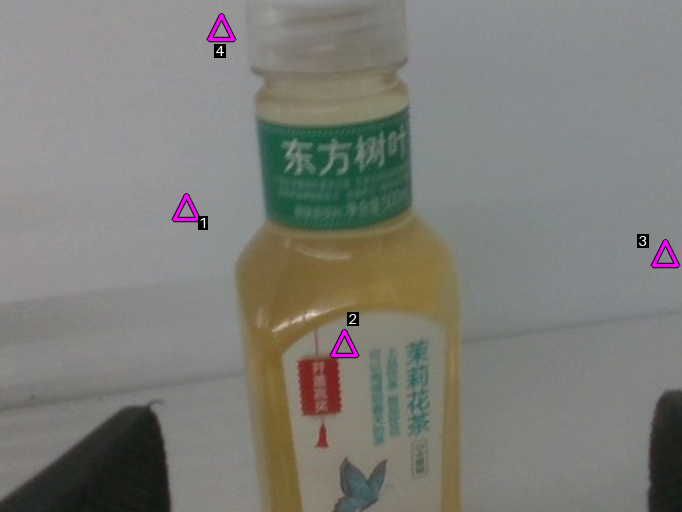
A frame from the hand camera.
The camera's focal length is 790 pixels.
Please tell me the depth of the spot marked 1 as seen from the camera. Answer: around 38.6 cm
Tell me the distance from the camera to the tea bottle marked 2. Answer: around 20.8 cm
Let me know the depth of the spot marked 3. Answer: around 43.2 cm
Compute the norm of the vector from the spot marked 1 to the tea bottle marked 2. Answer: around 19.8 cm
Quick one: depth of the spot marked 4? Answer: around 35.1 cm
